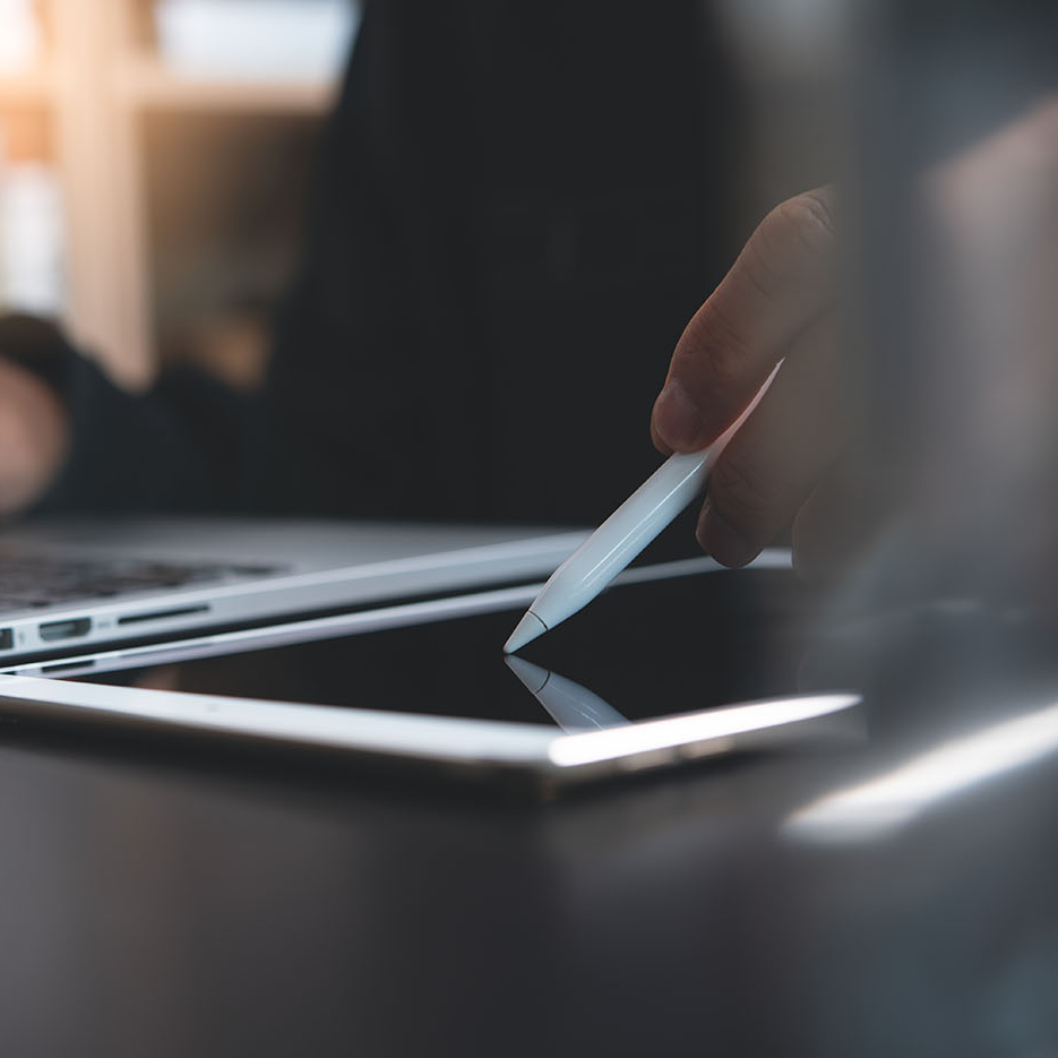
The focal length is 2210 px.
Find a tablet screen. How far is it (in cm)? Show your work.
Location: (555, 670)
Edges: (99, 677), (802, 638)
Size in the image = sqrt((802 - 99)^2 + (677 - 638)^2) = 704 px
Physical size: about 17.5 cm
Distance = focal length * physical size / size in the image = 2210 * 17.5 / 704 = 54.9 cm
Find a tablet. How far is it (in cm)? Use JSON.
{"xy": [465, 686], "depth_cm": 51.6}
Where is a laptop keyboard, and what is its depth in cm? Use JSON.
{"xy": [23, 582], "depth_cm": 70.6}
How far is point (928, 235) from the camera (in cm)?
54.3
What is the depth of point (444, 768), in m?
0.456
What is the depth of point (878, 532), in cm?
57.9
